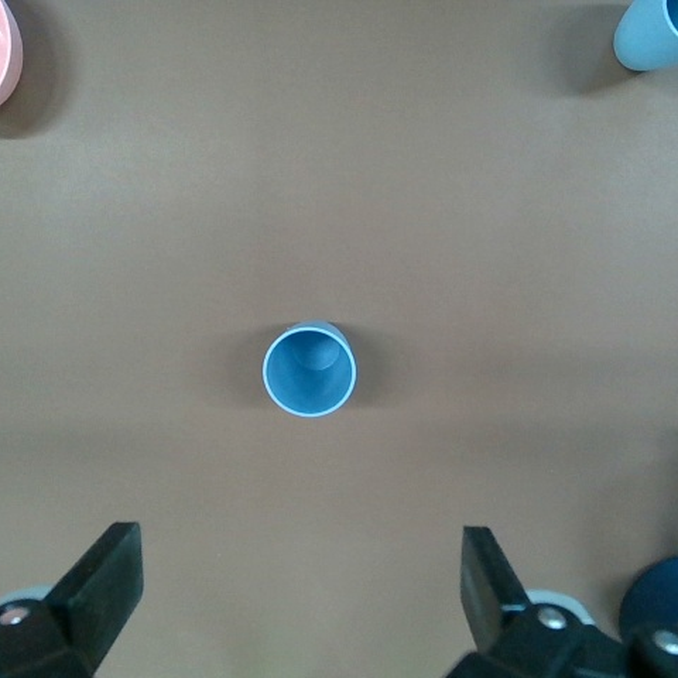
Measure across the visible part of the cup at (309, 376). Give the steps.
True span ≈ 8.5 cm
Edge pixels: (309, 321), (309, 417)
Apparent span = 417 - 321 = 96 px
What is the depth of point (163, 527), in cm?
60.9
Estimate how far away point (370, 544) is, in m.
0.61
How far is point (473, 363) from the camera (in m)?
0.57
